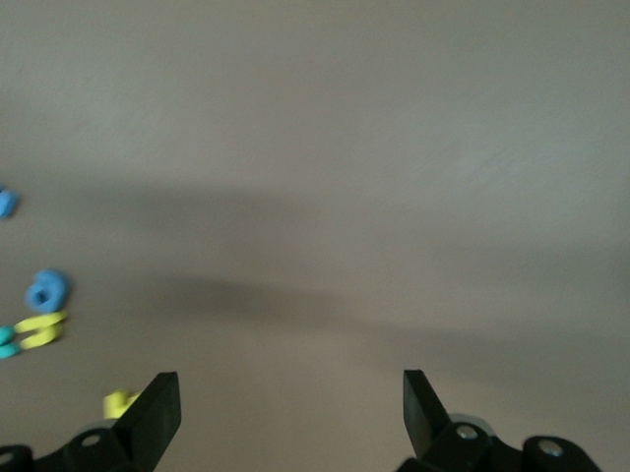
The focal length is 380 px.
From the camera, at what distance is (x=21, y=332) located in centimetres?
31.4

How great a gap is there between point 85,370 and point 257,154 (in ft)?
0.76

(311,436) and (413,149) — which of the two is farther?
(311,436)

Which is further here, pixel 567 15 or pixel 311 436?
pixel 311 436

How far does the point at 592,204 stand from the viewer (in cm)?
28.4

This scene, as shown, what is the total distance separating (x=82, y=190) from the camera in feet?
0.97

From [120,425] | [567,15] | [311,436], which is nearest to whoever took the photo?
[120,425]

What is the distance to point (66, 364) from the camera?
318mm

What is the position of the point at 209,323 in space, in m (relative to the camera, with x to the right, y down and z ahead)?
(-0.087, 0.069, 0.308)

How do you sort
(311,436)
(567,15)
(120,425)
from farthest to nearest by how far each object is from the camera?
1. (311,436)
2. (567,15)
3. (120,425)

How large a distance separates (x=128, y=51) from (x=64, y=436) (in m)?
0.32

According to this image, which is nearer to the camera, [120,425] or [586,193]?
[120,425]

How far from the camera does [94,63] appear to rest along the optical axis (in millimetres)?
282

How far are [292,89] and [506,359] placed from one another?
269 mm

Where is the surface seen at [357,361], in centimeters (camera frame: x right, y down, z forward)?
(3.3, 10.0, 30.8)

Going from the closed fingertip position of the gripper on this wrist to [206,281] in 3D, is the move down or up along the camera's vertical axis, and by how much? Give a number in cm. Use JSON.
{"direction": "up", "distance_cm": 2.5}

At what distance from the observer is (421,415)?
120 mm

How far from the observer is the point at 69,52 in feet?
0.92

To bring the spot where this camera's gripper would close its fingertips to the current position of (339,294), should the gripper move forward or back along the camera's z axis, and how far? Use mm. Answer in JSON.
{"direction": "forward", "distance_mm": 137}

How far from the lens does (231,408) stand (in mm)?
318

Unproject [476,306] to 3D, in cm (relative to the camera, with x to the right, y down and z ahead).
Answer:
(12.5, 5.4, 29.8)

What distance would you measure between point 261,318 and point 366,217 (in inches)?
4.55

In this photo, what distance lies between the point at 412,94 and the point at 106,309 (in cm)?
29.4

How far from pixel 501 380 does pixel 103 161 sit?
14.15 inches

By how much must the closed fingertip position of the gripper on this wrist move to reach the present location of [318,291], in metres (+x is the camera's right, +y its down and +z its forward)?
(0.012, -0.017, 0.137)

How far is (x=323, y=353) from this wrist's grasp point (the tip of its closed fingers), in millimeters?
149

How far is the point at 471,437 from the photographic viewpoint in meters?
0.10
